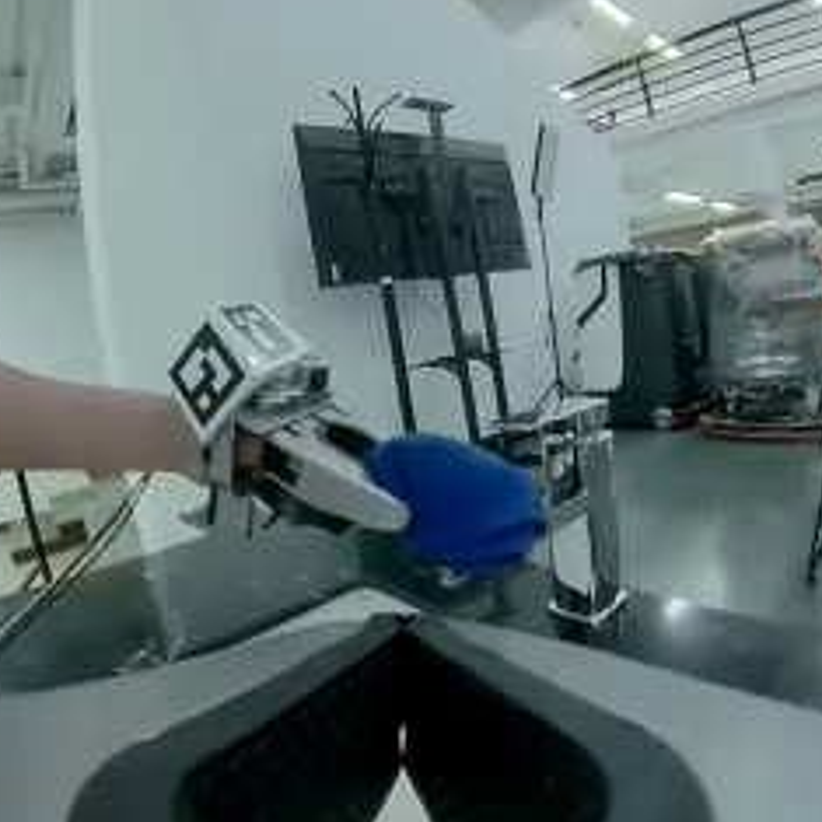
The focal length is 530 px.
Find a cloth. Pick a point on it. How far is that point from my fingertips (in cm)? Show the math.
Where the fingertips would meet: pixel (369, 614), depth ≈ 10.7 cm
Cloth: pixel (473, 508), depth ≈ 29.3 cm
Ahead = object depth − fingertip depth = 29.3 − 10.7 = 18.6 cm
Right of the fingertips ≈ 4.7 cm
Down from the fingertips ≈ 2.8 cm
Straight-line distance = √(ahead² + right² + down²) = √(18.6² + 4.7² + 2.8²) = 19.4 cm
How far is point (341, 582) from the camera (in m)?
0.510
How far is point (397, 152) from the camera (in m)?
2.205
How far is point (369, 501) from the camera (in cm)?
31.5
